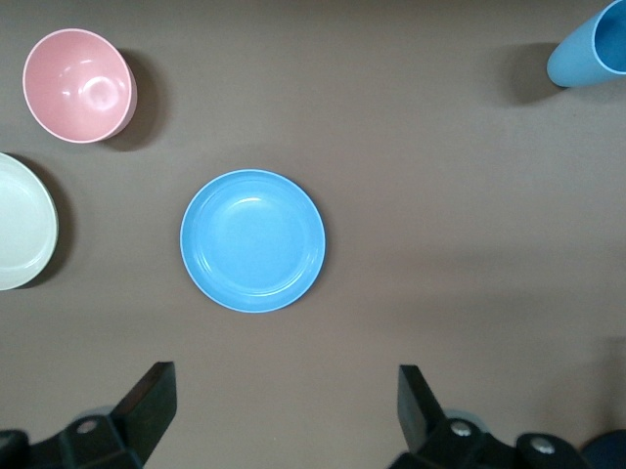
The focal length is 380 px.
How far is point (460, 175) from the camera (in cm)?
51.8
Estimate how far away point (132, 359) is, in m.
0.568
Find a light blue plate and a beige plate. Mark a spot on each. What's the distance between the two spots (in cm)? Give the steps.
Light blue plate: pixel (252, 240), depth ≈ 53.2 cm
Beige plate: pixel (22, 222), depth ≈ 53.0 cm
Gap in the image plane ≈ 32.9 cm
Depth gap = 53.2 - 53.0 = 0.2 cm
Distance = sqrt(gap in the image plane^2 + depth gap^2) = sqrt(32.9^2 + 0.2^2) = 32.9 cm
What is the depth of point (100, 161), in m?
0.529
